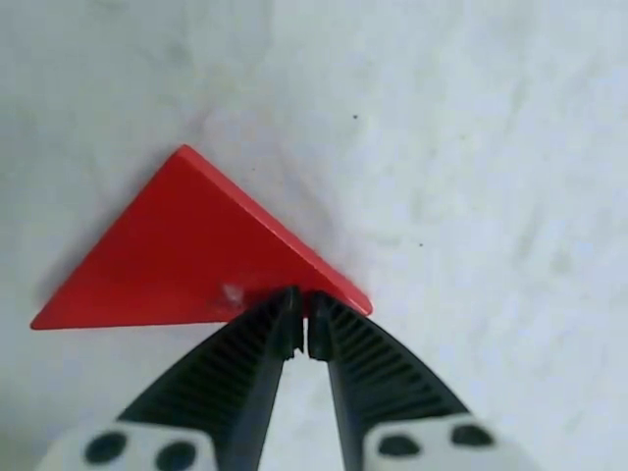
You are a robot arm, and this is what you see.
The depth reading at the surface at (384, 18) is 109 mm.
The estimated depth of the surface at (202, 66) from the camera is 111 mm.
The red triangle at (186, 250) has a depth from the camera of 119 mm.
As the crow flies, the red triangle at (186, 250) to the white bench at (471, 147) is 81 mm.
